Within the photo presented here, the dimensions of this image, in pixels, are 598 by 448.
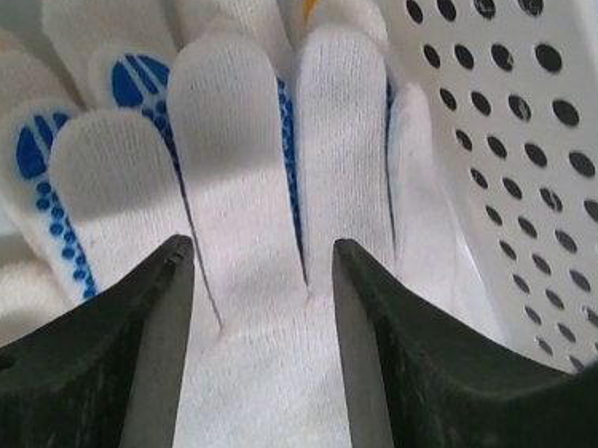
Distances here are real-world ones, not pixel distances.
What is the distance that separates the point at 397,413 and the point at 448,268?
0.437ft

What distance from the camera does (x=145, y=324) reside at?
0.09m

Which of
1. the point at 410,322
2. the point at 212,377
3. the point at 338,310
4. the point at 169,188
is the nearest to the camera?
the point at 410,322

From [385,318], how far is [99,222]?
3.55 inches

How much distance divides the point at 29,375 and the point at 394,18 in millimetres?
160

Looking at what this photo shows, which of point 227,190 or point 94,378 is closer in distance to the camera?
point 94,378

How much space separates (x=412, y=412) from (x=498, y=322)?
200mm

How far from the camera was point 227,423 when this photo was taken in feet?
0.61

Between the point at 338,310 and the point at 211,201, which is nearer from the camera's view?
the point at 338,310

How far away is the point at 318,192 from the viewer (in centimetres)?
17.4

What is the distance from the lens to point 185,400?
7.07 inches

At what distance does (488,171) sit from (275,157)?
0.244 ft

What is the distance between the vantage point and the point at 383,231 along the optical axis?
0.602ft

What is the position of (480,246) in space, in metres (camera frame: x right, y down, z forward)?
(0.066, 0.008, 0.233)

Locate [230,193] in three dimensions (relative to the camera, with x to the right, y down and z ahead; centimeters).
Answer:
(-1.8, -0.8, 16.4)

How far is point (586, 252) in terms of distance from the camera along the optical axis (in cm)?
18.0

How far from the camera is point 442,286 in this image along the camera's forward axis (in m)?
0.20

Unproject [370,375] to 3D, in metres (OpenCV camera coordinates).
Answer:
(0.011, 0.022, 0.096)

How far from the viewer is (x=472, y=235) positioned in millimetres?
233

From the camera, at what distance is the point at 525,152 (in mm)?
177

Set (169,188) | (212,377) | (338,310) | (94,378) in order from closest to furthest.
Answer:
(94,378) → (338,310) → (169,188) → (212,377)

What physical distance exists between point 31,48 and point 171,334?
0.322ft
